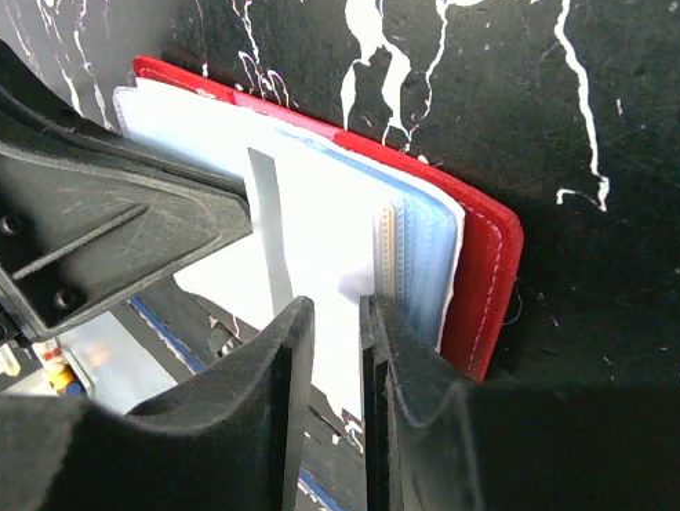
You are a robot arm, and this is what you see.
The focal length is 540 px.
For this image, determine the depth of the sleeves at pixel (407, 231). [centimeters] Just the number.
13.1
For this image, determine the depth of the spot at pixel (417, 51). [centimeters] Just the number.
11.4
For this image, determine the depth of the spot at pixel (40, 303). [centimeters] Just the number.
18.2
For this image, determine the depth of the spot at pixel (610, 210). [centimeters] Just the number.
9.9
For this image, determine the depth of the spot at pixel (98, 91). [centimeters] Just the number.
25.3
